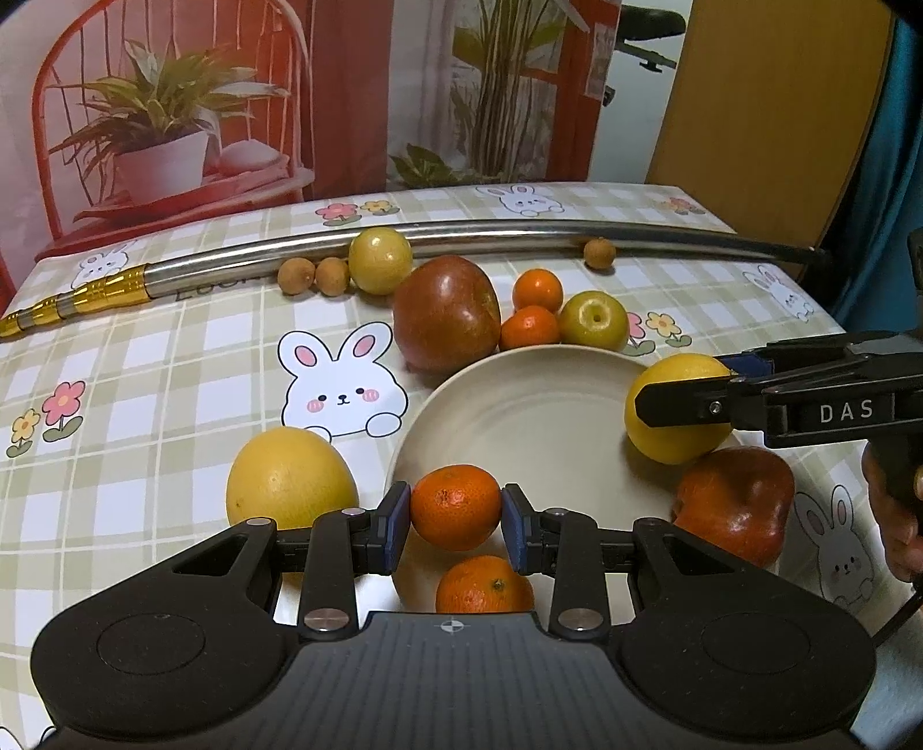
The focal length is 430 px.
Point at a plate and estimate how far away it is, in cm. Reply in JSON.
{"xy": [536, 415], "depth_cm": 23.3}
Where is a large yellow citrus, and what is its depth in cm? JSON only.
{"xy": [286, 475], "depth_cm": 14.8}
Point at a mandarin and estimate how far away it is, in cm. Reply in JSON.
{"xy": [456, 501], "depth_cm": 14.3}
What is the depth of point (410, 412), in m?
0.237
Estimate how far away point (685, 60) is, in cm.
43.2
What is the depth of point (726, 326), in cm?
32.6
